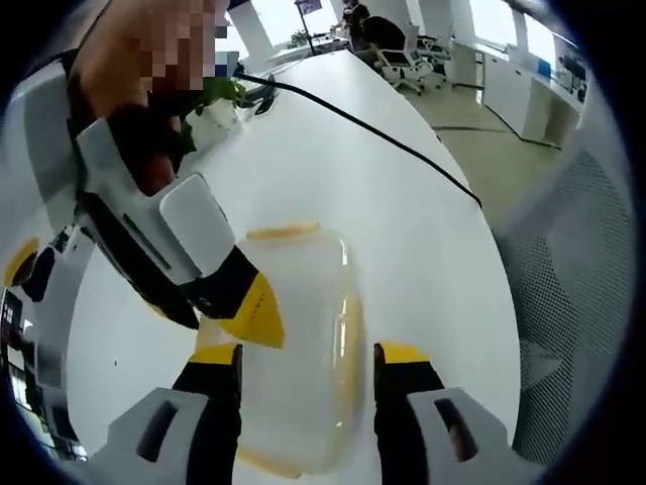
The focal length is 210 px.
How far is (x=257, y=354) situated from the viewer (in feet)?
0.625

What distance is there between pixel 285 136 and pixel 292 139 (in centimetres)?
2.9

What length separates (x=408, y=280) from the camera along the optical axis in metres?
0.191

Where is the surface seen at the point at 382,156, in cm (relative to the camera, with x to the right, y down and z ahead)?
(9.7, -13.3, 29.2)

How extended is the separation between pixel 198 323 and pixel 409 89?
2.952 m

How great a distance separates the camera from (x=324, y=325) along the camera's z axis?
0.624 feet

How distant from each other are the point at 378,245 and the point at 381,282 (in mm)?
42

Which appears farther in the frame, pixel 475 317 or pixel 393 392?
pixel 475 317

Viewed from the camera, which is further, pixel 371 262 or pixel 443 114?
pixel 443 114

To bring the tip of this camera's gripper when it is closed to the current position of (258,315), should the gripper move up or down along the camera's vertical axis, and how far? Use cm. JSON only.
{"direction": "up", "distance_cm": 2.2}

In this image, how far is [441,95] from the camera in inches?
69.10

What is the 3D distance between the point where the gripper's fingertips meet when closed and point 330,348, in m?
0.070

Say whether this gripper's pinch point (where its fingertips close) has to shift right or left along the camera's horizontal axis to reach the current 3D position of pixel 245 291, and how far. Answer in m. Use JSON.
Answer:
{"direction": "left", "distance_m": 0.023}

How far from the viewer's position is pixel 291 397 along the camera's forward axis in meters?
0.160

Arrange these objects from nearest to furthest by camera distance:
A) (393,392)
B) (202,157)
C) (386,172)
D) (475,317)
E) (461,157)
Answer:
1. (393,392)
2. (475,317)
3. (386,172)
4. (202,157)
5. (461,157)

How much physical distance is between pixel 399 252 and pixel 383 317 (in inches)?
2.74

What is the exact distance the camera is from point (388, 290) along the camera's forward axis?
19.2 centimetres

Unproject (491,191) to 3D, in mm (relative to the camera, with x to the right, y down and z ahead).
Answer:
(1128, -346, 1013)

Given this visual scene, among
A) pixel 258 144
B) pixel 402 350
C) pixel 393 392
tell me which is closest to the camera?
pixel 393 392

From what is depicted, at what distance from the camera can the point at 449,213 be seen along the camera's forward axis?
0.698 feet

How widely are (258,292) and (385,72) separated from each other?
2755 mm

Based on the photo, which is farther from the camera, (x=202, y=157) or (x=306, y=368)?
(x=202, y=157)

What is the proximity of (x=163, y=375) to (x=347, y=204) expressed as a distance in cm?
34.6

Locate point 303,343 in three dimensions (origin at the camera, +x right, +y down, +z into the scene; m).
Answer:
(-0.013, 0.092, 0.187)

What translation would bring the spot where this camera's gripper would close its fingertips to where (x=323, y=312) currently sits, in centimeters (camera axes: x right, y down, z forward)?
(0.9, 1.4, 7.3)

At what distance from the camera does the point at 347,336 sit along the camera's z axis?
0.588ft

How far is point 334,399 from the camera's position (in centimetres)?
15.1
